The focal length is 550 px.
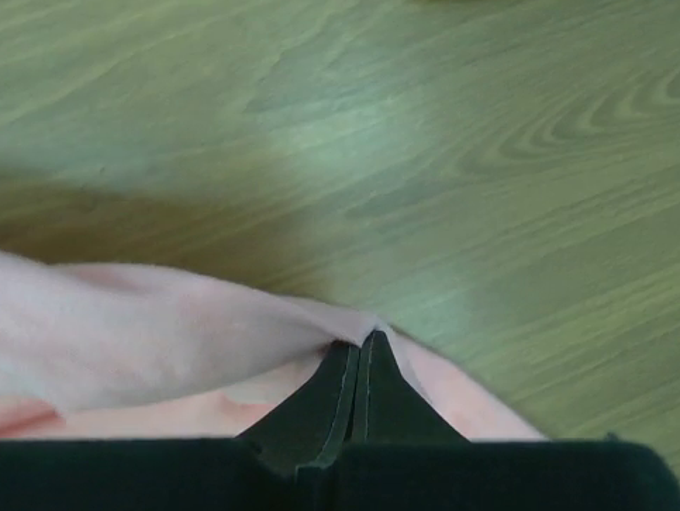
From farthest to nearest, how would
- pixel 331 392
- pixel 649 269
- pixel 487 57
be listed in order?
pixel 649 269 > pixel 487 57 > pixel 331 392

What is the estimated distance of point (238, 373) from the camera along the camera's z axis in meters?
0.243

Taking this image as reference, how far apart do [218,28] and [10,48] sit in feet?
0.264

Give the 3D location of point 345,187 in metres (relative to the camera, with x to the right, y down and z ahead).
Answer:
(0.003, -0.031, 0.255)

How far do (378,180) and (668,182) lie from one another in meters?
0.156

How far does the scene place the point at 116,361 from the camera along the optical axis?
0.230 m

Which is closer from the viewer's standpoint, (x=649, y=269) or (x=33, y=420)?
(x=33, y=420)

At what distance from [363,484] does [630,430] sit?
0.320m

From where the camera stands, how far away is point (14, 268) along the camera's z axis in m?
0.219

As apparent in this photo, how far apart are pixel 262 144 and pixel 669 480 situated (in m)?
0.231

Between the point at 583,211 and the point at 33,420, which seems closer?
the point at 33,420

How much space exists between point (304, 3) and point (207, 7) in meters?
0.040

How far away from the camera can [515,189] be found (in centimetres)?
26.6

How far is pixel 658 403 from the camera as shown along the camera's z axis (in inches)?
11.64

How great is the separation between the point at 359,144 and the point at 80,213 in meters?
0.123

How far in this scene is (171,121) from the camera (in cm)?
24.1

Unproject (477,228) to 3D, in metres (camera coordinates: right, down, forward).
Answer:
(0.068, -0.013, 0.266)

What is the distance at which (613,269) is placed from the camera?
28.0 cm

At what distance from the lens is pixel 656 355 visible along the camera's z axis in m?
0.291

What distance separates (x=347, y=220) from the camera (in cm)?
25.7

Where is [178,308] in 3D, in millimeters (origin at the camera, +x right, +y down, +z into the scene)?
(-66, 22, 232)

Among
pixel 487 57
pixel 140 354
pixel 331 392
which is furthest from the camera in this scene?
pixel 487 57
